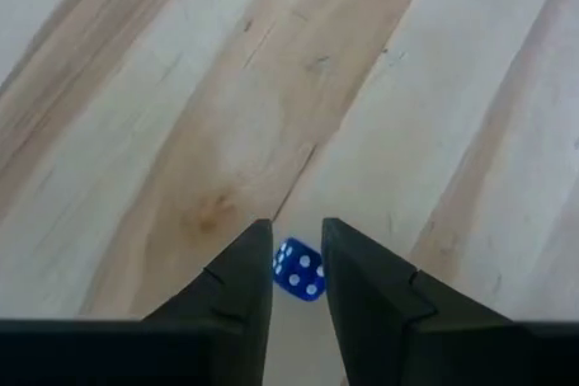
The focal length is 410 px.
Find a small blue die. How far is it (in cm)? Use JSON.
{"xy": [297, 259], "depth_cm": 11.9}
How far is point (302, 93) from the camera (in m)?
0.132
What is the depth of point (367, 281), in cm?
7.4
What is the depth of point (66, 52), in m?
0.115
